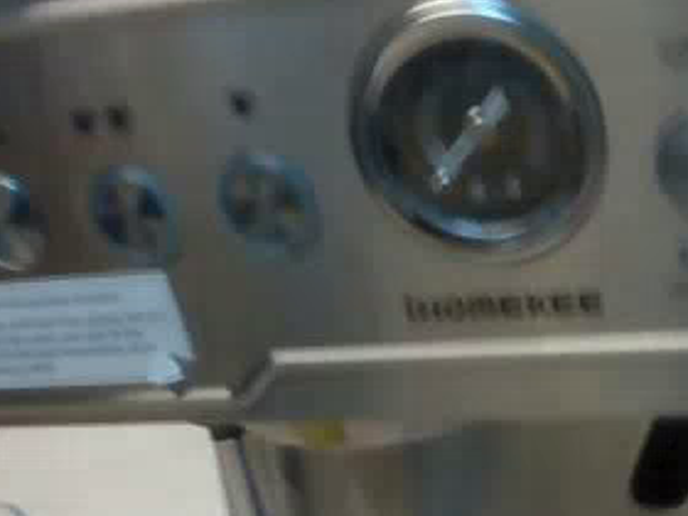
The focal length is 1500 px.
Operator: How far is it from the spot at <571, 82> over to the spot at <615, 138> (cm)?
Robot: 1.2 centimeters
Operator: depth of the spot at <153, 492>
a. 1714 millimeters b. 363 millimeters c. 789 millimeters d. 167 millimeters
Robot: c. 789 millimeters
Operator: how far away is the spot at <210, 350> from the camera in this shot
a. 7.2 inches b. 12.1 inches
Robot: b. 12.1 inches
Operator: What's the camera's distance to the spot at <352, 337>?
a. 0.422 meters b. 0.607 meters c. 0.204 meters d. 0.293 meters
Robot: d. 0.293 meters
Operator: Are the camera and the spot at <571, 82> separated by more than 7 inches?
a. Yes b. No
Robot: a. Yes
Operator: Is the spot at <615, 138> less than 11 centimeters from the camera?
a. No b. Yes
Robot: a. No
